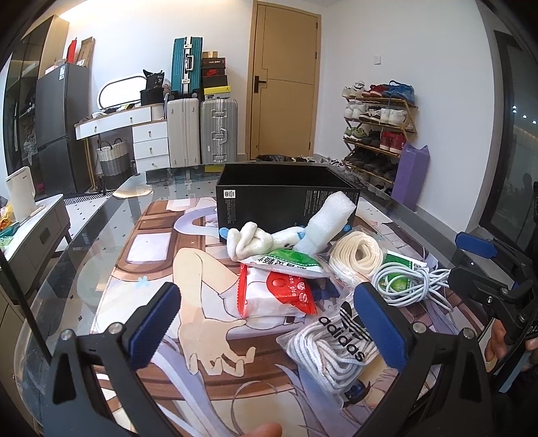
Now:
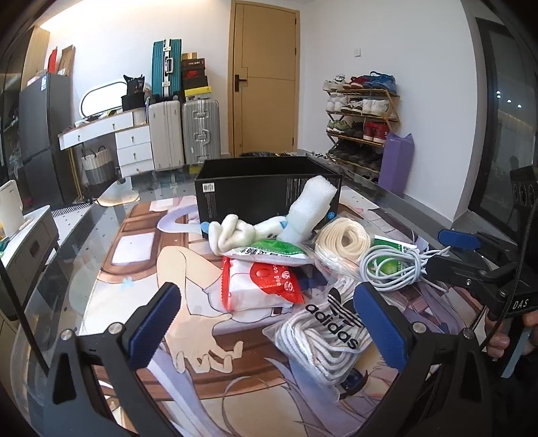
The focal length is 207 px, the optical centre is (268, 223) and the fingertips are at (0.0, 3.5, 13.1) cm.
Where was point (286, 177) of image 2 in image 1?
[306, 189]
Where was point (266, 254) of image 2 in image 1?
[283, 265]
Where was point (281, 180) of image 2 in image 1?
[301, 191]
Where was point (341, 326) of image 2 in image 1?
[350, 339]
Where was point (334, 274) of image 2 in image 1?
[346, 288]
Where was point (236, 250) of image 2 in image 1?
[254, 258]
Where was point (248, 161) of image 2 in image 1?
[268, 168]
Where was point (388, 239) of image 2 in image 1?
[400, 255]
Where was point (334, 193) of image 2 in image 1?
[352, 210]
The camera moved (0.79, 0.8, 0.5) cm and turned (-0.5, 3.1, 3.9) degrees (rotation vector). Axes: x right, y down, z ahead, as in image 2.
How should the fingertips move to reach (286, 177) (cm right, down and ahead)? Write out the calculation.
Same point in image 1: (306, 189)
Lens distortion: small
Without the rotation = (306, 189) rotated by (0.5, -3.1, -3.9) degrees = (292, 185)
Parallax in y = 185 - 177 = 8 px, too small to triangulate
Depth by eye ≈ 22.9 cm
Right of the camera ≈ 2.1 cm
Down from the camera ≈ -5.2 cm
From the fingertips = (right, down, depth) - fingertips = (2.1, -5.2, 22.9) - (0.0, 3.5, 13.1) = (2.1, -8.7, 9.8) cm
Would the fingertips close on that exact spot? no
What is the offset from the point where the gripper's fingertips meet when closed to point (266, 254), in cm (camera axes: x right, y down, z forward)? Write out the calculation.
Same point in image 1: (283, 265)
Lens distortion: small
Without the rotation = (283, 265) rotated by (0.5, -3.1, -3.9) degrees = (275, 262)
Parallax in x = 275 - 266 = 9 px, too small to triangulate
Depth by eye ≈ 17.9 cm
Right of the camera = (x - centre x) * depth / focal length = (266 - 268) * 17.9 / 207 = -0.2 cm
Down from the camera = (y - centre y) * depth / focal length = (254 - 223) * 17.9 / 207 = 2.7 cm
From the fingertips = (right, down, depth) - fingertips = (-0.2, 2.7, 17.9) - (0.0, 3.5, 13.1) = (-0.2, -0.8, 4.8) cm
Would the fingertips close on that exact spot? no
